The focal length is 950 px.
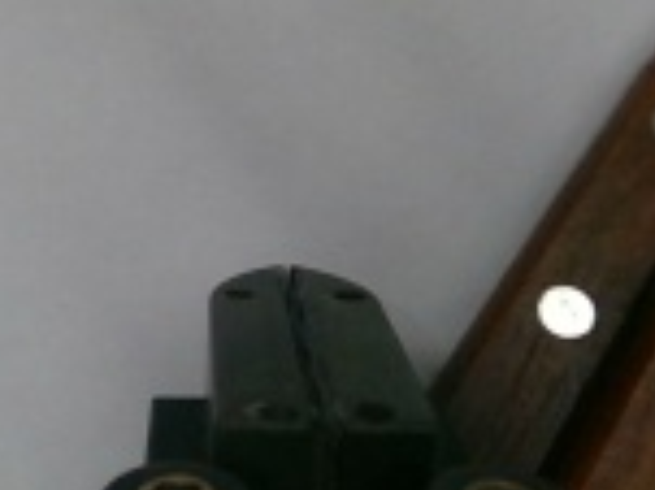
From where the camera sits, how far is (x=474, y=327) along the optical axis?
10.9 cm

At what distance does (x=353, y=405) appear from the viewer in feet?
0.24

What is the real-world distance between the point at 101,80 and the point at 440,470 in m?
0.07

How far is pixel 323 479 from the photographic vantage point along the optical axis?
72mm

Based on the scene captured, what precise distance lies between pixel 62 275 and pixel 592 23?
0.07 m

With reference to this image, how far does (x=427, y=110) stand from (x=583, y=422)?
4.7cm

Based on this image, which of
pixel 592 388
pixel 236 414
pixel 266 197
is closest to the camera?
pixel 236 414

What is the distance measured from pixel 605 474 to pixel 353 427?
0.03 m

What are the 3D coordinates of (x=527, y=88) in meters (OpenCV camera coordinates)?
(0.024, -0.020, 0.124)

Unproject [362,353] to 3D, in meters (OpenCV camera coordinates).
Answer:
(0.003, 0.009, 0.082)

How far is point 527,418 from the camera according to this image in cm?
9.0

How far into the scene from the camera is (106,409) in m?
0.11

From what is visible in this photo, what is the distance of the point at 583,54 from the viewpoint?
12.6cm

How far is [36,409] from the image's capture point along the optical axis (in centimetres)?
10.7

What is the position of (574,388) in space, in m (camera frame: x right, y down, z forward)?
(0.023, 0.013, 0.092)

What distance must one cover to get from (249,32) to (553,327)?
0.185 ft

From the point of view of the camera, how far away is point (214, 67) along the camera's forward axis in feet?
0.40

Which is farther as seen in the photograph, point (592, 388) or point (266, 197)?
point (266, 197)

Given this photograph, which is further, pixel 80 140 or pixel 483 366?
pixel 80 140

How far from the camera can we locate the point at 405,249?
0.381 ft

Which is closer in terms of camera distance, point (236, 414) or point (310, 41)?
point (236, 414)

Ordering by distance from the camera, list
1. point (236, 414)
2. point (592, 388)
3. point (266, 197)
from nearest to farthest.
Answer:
1. point (236, 414)
2. point (592, 388)
3. point (266, 197)
